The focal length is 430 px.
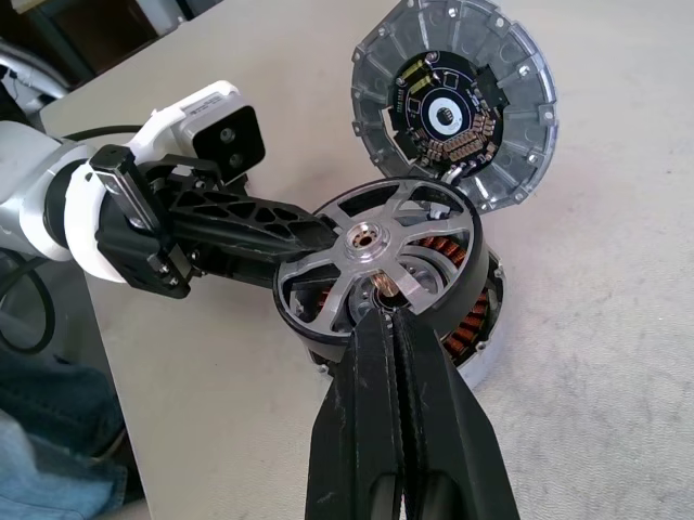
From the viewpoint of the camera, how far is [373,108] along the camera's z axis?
18.7cm

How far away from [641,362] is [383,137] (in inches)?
5.49

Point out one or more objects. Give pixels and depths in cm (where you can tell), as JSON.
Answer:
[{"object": "motor housing", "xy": [473, 314]}, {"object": "grey slotted lid", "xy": [372, 252], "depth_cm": 14.9}]

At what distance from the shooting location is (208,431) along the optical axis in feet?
0.675

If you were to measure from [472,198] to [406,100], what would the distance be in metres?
0.050

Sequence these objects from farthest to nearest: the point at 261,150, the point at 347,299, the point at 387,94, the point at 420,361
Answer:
the point at 261,150 > the point at 387,94 > the point at 347,299 > the point at 420,361

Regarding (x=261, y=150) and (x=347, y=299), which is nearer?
(x=347, y=299)

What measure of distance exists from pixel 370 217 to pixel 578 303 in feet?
0.332

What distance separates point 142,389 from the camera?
23.4cm

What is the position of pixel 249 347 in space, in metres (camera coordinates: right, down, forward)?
(-0.048, 0.046, 0.226)

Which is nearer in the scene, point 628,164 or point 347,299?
point 347,299

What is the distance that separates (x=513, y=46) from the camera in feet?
0.454

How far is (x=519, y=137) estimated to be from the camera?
0.156 meters

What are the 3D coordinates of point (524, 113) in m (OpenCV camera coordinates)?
(0.064, -0.052, 0.150)

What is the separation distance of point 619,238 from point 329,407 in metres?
0.185

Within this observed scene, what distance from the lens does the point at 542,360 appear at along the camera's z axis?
0.177 metres

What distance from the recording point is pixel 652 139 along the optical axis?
0.722ft

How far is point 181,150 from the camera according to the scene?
8.08 inches
